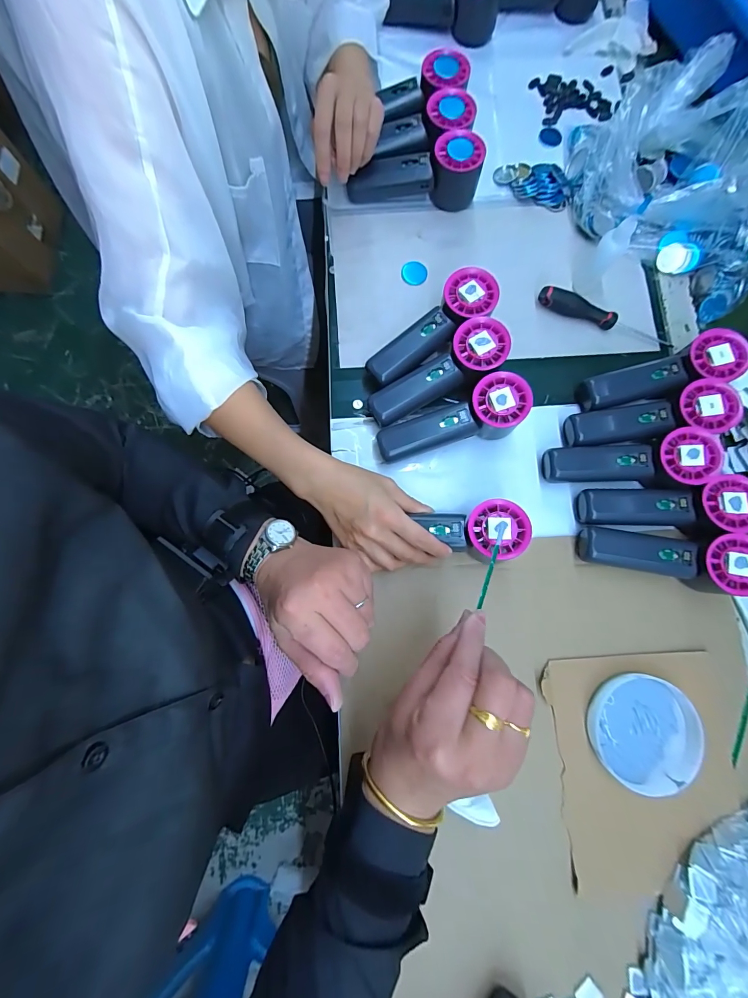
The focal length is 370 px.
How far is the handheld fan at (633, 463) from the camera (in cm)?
38.8
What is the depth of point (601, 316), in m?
0.424
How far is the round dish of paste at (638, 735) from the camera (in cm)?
35.7
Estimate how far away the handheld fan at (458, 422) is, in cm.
39.1
